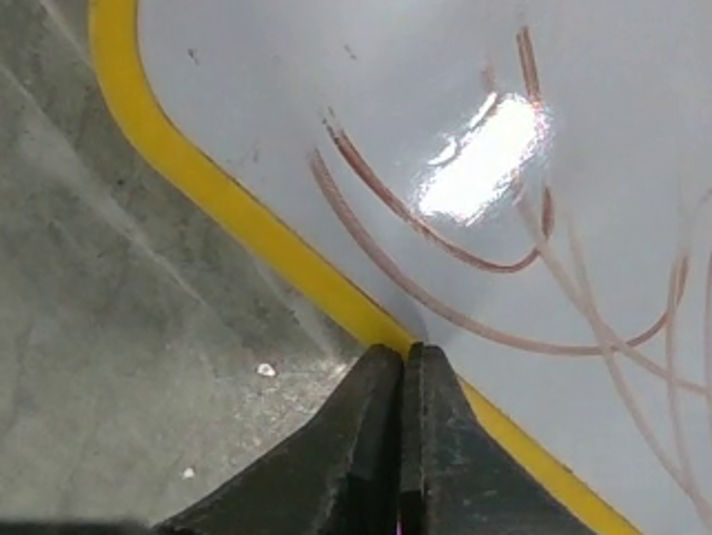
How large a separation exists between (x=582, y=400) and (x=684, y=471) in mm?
28

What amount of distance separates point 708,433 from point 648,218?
0.05m

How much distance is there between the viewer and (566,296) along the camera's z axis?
0.510ft

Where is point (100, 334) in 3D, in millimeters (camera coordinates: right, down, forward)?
(-38, 10, 150)

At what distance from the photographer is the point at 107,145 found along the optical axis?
0.14 metres

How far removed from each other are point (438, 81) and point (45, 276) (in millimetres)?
64

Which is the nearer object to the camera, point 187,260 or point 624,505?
point 187,260

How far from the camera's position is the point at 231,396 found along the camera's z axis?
0.516ft

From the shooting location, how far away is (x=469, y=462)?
95 mm

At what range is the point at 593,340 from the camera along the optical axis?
0.16 metres

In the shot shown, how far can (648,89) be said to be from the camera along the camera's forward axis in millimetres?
142

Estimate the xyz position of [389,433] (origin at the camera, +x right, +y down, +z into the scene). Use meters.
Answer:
(0.004, 0.018, 0.107)

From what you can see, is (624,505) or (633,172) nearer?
(633,172)

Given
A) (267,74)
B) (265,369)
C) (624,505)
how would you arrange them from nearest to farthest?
(267,74) → (265,369) → (624,505)

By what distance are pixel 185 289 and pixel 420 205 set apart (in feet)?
0.12

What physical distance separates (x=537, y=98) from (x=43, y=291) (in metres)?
0.08

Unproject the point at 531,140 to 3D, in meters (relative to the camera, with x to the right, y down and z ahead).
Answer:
(0.027, -0.019, 0.143)

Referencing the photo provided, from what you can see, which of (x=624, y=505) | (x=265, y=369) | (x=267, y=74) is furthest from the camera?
(x=624, y=505)

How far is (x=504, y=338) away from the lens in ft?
0.52

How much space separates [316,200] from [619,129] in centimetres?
4.8

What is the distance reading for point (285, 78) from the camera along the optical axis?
0.14 meters

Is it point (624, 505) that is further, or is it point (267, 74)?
point (624, 505)

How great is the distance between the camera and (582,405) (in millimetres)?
165
